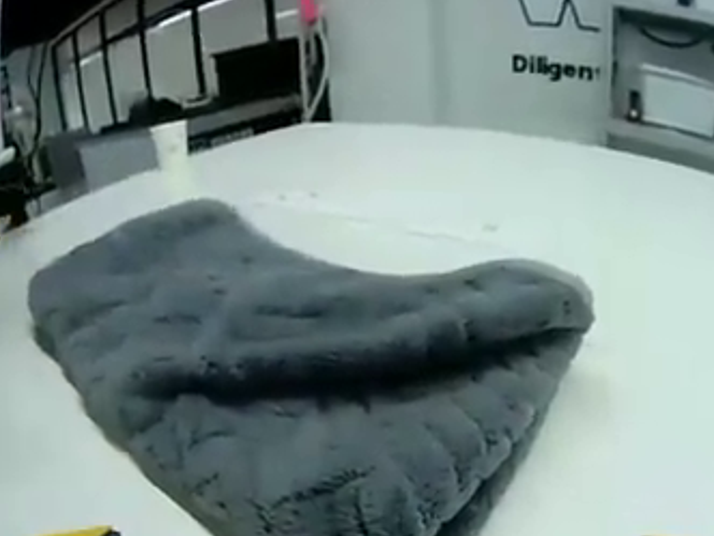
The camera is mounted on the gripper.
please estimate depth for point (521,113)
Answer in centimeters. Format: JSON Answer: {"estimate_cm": 235.7}
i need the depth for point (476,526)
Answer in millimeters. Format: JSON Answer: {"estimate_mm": 133}
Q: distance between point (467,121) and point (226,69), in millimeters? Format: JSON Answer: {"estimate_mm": 2125}
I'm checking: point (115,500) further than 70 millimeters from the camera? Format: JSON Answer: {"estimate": true}
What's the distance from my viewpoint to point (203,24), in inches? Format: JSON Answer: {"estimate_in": 148.8}
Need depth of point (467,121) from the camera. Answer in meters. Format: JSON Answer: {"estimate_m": 2.537}
